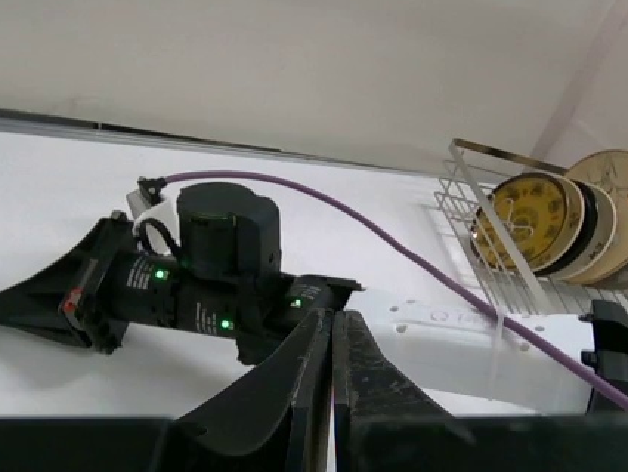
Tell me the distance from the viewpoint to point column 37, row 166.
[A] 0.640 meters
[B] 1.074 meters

[A] 0.640 meters

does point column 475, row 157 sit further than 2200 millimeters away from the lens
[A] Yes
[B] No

[B] No

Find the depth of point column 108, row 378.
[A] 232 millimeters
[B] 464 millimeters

[B] 464 millimeters

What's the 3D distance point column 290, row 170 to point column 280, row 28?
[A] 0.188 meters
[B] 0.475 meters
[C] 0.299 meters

[A] 0.188 meters

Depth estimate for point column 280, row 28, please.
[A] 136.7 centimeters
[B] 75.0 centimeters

[B] 75.0 centimeters

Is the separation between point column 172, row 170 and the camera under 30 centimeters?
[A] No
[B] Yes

[A] No

